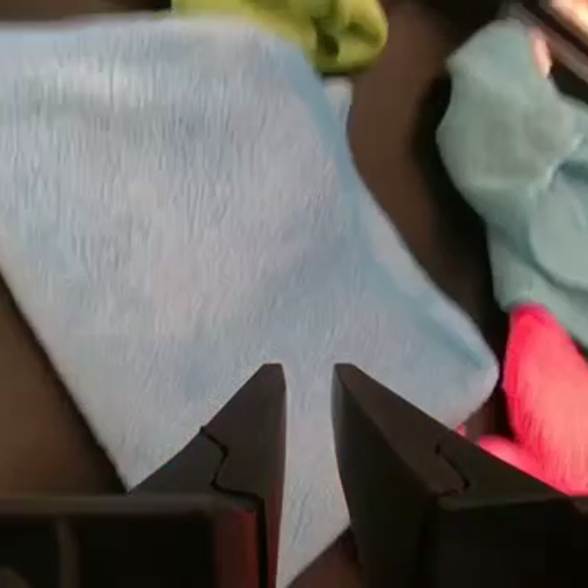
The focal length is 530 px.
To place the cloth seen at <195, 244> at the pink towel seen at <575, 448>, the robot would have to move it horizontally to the right in the image.
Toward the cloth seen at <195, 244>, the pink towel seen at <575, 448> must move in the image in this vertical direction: up.
